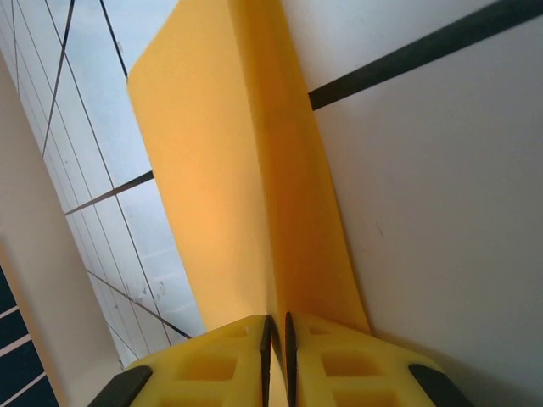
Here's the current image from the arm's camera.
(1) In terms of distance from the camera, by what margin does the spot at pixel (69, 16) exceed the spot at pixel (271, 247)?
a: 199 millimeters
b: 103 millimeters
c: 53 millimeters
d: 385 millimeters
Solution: b: 103 millimeters
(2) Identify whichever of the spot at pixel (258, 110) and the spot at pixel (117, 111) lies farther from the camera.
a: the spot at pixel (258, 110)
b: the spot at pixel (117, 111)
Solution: b: the spot at pixel (117, 111)
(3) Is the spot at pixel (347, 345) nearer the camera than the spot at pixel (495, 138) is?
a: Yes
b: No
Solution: b: No
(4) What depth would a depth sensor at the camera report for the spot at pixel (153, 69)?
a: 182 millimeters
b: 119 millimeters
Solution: b: 119 millimeters
